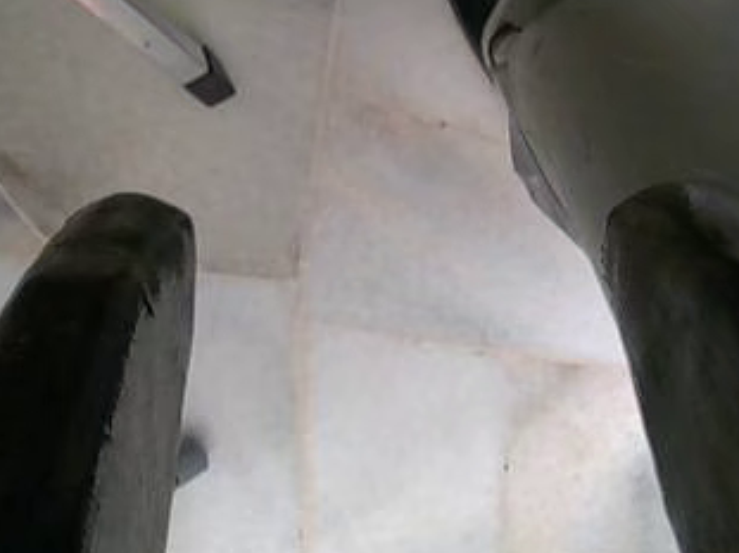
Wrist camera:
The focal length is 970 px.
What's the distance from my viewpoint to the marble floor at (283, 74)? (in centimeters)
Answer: 62.0 cm from the camera.
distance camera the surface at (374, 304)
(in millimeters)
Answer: 668 mm, roughly.
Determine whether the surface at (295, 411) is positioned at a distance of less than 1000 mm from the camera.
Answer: Yes.
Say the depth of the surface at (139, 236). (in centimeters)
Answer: 8.5 cm or so.
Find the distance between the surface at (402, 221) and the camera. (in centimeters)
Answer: Roughly 64.8 cm from the viewpoint.
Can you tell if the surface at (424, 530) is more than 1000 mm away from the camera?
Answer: No.
